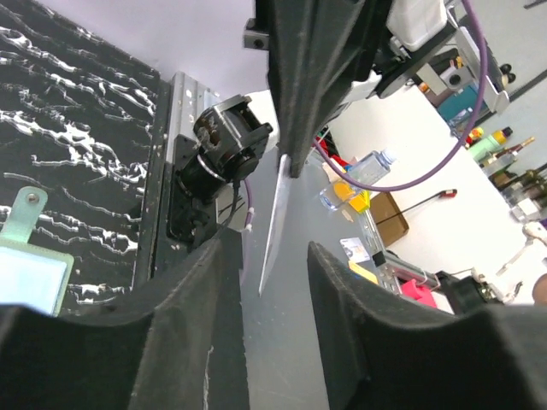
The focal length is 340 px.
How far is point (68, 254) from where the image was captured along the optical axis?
318 mm

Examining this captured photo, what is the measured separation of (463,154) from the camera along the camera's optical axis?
2288 millimetres

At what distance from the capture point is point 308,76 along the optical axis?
0.145 m

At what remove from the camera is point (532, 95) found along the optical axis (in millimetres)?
2237

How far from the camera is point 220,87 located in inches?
27.40

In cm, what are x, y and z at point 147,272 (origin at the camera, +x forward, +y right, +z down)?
(36.9, -13.3, 7.1)

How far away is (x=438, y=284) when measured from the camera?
2.898ft

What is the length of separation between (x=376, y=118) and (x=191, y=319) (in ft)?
9.704

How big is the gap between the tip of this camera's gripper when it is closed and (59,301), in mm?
235

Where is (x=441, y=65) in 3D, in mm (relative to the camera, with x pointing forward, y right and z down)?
(777, 409, -334)

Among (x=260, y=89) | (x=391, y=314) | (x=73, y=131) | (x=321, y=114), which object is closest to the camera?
(x=391, y=314)

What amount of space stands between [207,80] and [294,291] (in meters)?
0.453

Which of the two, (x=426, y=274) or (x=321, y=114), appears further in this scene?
(x=426, y=274)

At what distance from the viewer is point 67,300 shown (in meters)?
0.296

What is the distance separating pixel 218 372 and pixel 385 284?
48.3 centimetres

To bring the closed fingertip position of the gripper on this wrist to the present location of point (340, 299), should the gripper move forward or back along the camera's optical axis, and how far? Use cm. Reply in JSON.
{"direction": "back", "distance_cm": 6.2}

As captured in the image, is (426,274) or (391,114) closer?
(426,274)

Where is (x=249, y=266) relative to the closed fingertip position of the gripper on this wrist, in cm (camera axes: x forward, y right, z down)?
(32.5, -2.4, 6.6)

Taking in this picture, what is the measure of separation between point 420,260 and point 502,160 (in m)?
0.871

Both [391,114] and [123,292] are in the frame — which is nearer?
[123,292]

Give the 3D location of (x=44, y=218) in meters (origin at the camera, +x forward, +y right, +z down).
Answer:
(0.324, -0.218, 0.010)

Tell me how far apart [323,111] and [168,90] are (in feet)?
1.677

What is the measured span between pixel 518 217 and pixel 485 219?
172 millimetres

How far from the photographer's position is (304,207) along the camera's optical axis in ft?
2.224

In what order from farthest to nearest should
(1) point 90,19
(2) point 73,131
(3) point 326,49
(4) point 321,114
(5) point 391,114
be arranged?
(5) point 391,114 > (1) point 90,19 > (2) point 73,131 > (4) point 321,114 > (3) point 326,49

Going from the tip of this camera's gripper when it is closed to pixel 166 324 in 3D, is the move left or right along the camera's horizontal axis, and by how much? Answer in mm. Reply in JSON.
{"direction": "left", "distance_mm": 20}

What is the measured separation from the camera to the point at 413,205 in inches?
96.32
